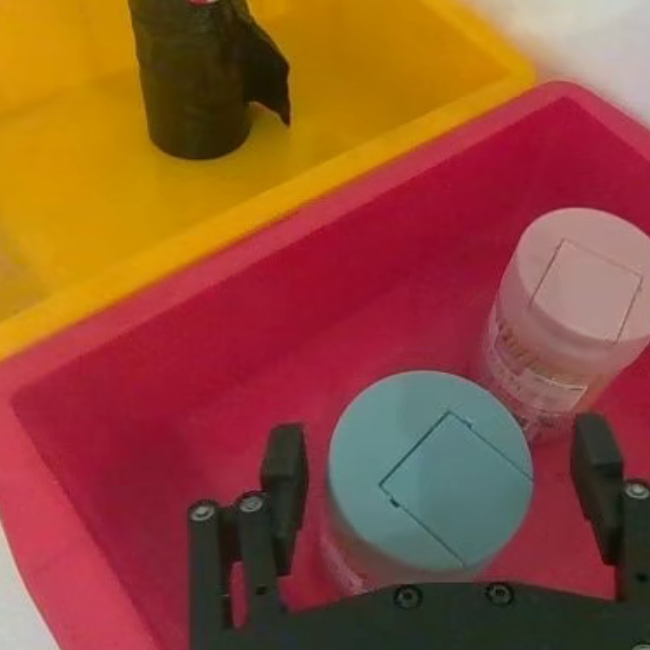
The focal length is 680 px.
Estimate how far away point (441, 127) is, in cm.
24.6
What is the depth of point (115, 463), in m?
0.222
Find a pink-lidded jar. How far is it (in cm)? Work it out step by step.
Pixel: (588, 283)
Endpoints: (510, 263), (621, 369)
Size in the image = √((621 − 510)² + (369 − 263)²) = 153 px
Physical size ≈ 4.7 cm
Distance from the camera = focal length × physical size / size in the image = 680 × 4.7 / 153 = 20.9 cm
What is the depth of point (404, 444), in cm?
15.9
